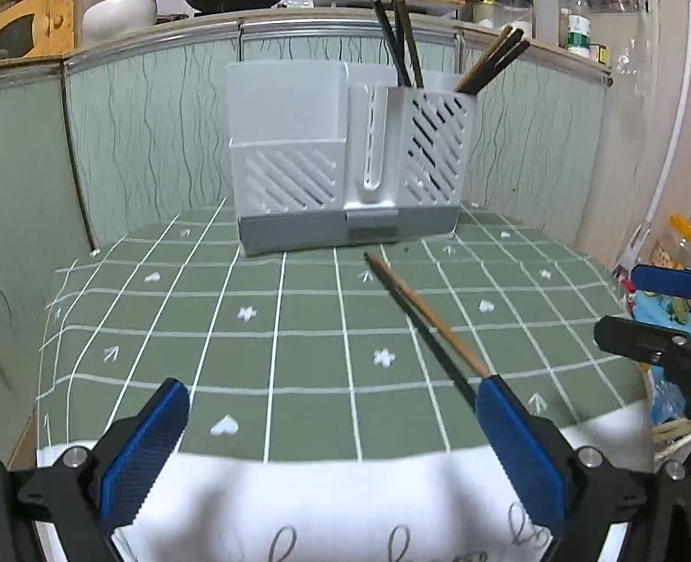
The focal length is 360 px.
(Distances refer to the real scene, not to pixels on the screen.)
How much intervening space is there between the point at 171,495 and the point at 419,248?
1.021 ft

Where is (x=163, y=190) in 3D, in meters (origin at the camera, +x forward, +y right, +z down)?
(0.723, -0.415, -0.209)

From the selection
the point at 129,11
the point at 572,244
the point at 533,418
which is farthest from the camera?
the point at 572,244

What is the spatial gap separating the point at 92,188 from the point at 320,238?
0.709 m

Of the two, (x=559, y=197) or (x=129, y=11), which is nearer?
(x=129, y=11)

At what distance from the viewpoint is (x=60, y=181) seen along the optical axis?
0.612 meters

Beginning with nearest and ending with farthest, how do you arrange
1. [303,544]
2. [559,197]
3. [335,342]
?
[303,544] < [335,342] < [559,197]

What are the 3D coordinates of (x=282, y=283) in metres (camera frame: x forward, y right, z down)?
(0.298, -0.053, 0.002)

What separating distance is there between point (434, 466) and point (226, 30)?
2.515 feet

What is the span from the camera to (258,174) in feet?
0.968

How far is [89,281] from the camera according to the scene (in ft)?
0.914

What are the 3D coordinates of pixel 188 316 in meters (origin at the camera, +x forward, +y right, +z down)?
(0.253, -0.120, 0.027)

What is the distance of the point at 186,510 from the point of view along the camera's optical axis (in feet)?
0.426

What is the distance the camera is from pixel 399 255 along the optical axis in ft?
1.144

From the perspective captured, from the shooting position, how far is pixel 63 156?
1.999 ft

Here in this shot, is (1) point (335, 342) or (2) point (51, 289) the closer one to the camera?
(1) point (335, 342)

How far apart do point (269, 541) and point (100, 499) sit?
0.097 meters

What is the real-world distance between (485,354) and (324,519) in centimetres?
15.6

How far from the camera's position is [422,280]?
12.28 inches

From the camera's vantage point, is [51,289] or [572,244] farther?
[572,244]

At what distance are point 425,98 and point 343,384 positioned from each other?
258 millimetres

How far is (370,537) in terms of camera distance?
12.9 centimetres

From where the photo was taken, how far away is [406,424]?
0.185 metres
